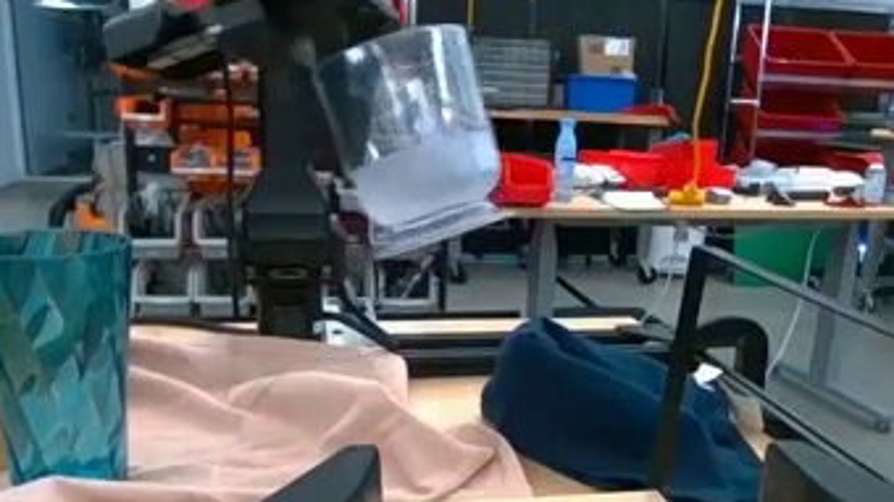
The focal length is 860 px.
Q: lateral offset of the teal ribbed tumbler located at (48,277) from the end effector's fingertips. 24.1 centimetres to the left
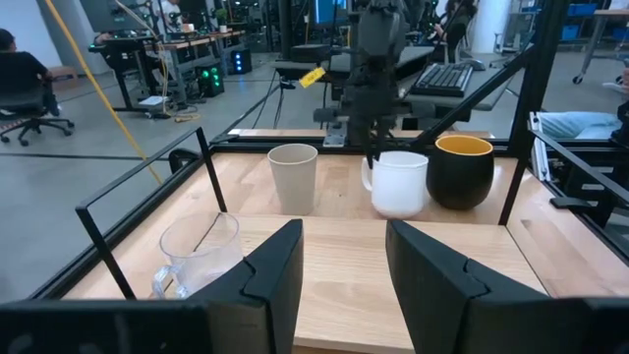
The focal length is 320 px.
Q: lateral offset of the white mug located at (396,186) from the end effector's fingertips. 10.9 centimetres to the right
